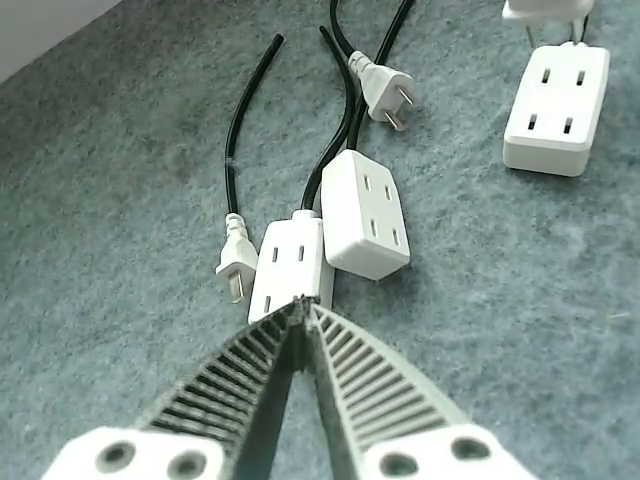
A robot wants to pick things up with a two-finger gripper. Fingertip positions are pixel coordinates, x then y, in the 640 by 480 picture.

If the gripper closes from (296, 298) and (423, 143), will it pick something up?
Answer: No

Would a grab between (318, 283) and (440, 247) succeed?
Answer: Yes

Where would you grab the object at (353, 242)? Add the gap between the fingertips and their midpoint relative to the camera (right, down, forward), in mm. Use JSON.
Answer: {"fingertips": [[310, 236], [433, 212]], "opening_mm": 54, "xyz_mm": [21, -6, 191]}

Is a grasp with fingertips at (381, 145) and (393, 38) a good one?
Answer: No

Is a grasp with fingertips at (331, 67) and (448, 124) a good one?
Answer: Yes

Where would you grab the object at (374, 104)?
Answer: [[337, 67], [438, 125]]

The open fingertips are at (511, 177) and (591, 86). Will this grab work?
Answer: No

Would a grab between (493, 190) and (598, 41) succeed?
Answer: Yes

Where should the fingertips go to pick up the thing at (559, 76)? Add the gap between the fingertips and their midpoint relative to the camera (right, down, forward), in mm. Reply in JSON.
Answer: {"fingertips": [[491, 109], [634, 120]], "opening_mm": 52, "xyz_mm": [96, -50, 181]}

